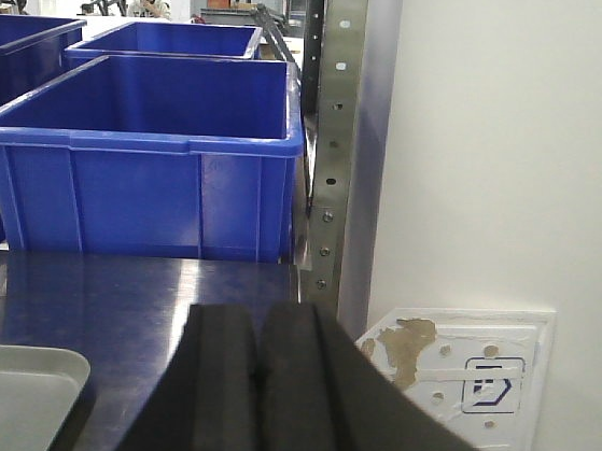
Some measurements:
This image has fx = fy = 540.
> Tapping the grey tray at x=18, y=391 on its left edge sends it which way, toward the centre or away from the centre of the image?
toward the centre
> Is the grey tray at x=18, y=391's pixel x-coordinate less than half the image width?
yes
